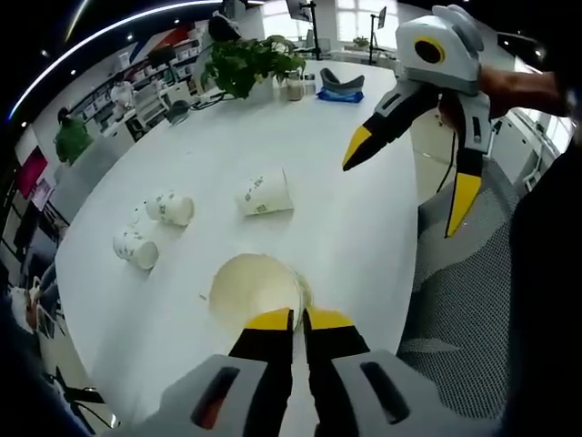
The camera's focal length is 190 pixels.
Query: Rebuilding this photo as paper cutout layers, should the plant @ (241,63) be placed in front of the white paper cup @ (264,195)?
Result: No
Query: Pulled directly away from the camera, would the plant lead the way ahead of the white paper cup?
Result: Yes
